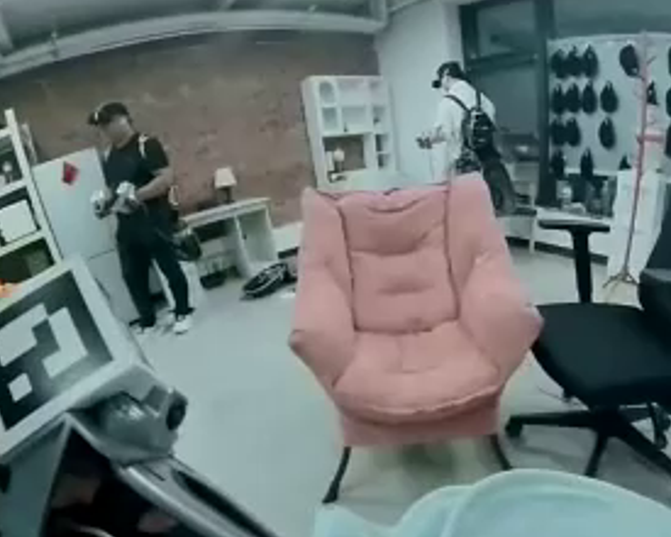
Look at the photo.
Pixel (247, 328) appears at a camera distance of 2443 millimeters.
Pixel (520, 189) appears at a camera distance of 3695 millimeters.
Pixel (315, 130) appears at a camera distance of 4089 millimeters.
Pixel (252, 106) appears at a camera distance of 3803 millimeters.
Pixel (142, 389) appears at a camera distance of 163 millimeters.
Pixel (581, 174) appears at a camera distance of 3139 millimeters.
